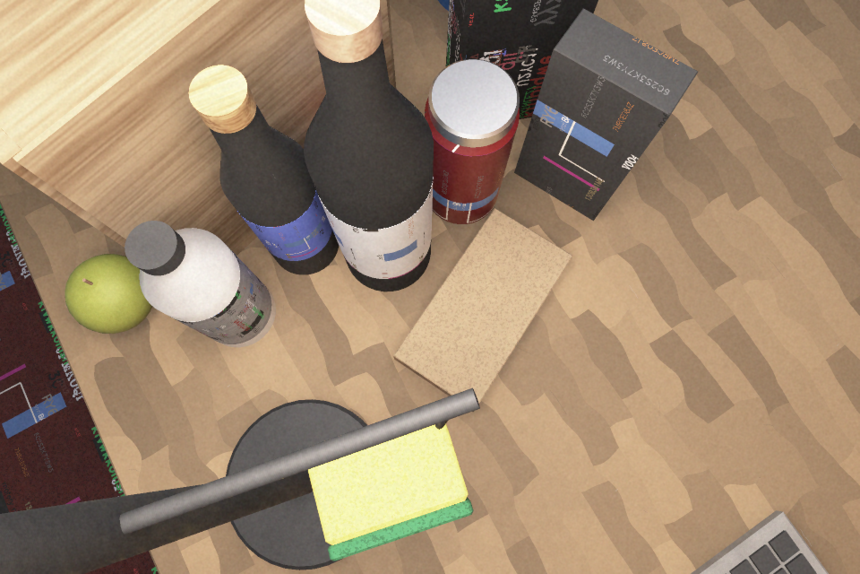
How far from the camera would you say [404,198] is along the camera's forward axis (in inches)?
13.47

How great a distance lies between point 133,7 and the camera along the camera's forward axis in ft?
1.02

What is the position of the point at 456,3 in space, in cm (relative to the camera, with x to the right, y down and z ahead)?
(2.0, -21.8, 45.8)

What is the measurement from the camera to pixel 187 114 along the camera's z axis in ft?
1.16

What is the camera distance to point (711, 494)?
18.66 inches

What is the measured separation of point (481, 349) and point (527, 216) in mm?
134

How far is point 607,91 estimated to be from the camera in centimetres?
38.2

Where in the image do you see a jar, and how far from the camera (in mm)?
[470, 137], 388 mm

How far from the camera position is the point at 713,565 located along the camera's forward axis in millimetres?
448

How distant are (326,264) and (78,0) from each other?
26.1 cm

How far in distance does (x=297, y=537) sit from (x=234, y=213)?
0.836 feet

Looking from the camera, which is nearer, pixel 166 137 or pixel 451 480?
pixel 451 480

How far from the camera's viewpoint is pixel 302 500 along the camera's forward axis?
1.500 ft

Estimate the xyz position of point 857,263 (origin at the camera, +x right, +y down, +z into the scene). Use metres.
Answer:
(0.379, -0.021, 0.527)

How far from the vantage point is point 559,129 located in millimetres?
448

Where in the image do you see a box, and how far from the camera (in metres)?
[483, 307], 0.493 metres

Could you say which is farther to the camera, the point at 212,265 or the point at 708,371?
the point at 708,371

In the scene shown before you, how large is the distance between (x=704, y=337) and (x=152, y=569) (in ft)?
3.27

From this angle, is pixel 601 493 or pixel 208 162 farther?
pixel 601 493
